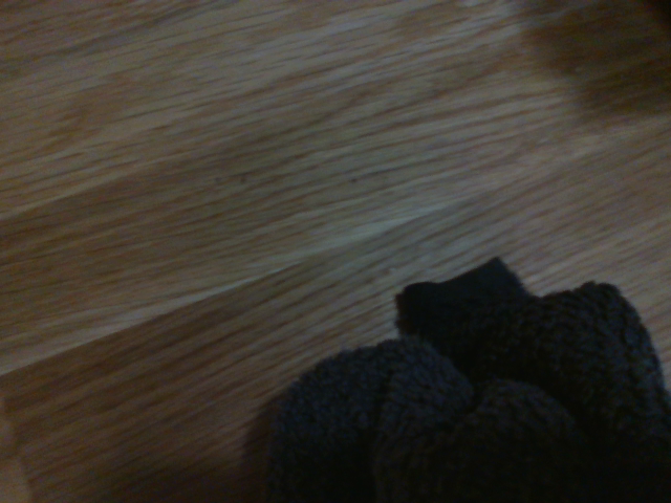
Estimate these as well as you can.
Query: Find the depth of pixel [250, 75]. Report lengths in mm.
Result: 239 mm
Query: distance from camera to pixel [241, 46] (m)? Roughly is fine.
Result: 0.24 m
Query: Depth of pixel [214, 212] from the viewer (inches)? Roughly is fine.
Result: 9 in
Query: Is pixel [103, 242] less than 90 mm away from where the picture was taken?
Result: no
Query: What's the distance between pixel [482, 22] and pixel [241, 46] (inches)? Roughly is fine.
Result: 4 in
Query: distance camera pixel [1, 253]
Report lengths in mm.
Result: 219 mm
